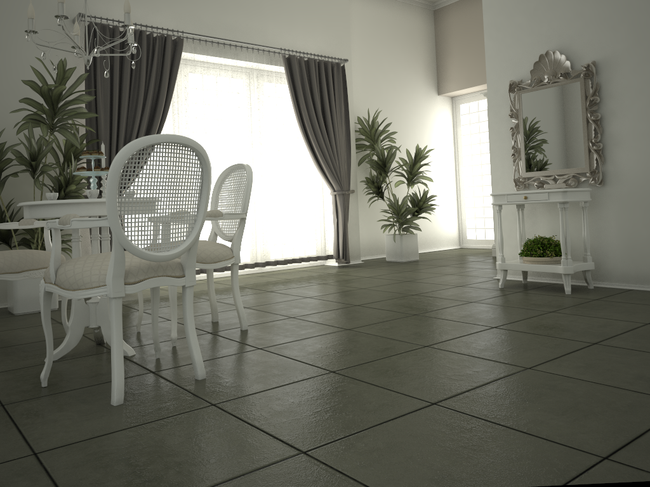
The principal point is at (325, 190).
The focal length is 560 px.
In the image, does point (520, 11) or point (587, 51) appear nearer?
point (587, 51)

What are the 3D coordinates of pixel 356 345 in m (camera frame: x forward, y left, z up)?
(2.95, -0.17, -0.82)

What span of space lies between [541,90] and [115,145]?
154 inches

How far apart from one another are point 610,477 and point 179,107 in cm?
531

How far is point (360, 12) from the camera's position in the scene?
8.14m

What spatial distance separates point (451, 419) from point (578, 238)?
3.33m

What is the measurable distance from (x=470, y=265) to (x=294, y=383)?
15.1ft

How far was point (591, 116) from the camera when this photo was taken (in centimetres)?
458

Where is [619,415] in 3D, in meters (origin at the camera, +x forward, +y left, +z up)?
(1.85, -0.97, -0.74)

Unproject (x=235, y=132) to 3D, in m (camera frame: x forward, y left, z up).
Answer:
(6.31, 1.01, 0.65)

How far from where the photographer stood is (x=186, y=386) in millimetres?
2377

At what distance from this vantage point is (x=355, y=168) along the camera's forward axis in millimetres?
7507

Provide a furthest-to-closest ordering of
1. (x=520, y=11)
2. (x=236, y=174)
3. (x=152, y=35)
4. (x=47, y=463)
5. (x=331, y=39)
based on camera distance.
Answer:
(x=331, y=39) → (x=152, y=35) → (x=520, y=11) → (x=236, y=174) → (x=47, y=463)

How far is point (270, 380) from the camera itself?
7.93ft

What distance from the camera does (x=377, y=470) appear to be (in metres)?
1.54

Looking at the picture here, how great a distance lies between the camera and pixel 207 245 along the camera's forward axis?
340 cm

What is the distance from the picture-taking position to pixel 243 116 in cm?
645

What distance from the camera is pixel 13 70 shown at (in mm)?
5041

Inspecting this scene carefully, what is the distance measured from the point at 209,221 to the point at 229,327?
8.53 ft

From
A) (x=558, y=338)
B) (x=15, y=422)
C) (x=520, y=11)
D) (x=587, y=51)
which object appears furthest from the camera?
(x=520, y=11)

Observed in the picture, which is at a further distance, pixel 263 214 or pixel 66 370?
pixel 263 214

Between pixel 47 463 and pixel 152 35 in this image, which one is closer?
pixel 47 463

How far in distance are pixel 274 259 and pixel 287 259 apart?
241mm
